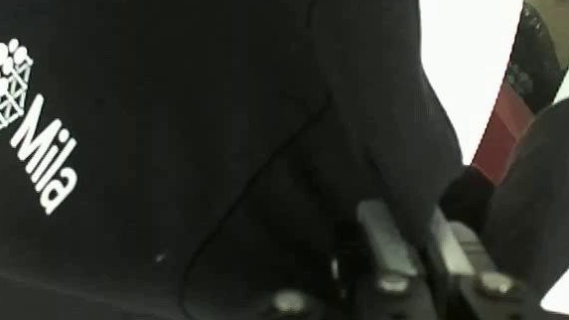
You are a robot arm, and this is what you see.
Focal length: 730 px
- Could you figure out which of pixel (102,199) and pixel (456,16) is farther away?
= pixel (456,16)
